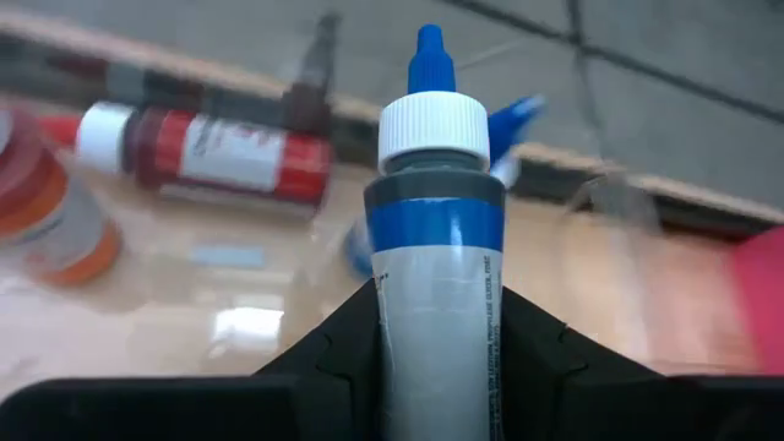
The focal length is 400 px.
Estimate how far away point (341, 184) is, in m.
0.22
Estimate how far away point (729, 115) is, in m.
2.21
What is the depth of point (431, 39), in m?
0.10
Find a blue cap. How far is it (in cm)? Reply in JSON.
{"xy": [431, 67], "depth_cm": 9.5}
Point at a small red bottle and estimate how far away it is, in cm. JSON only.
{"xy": [202, 158], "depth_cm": 16.1}
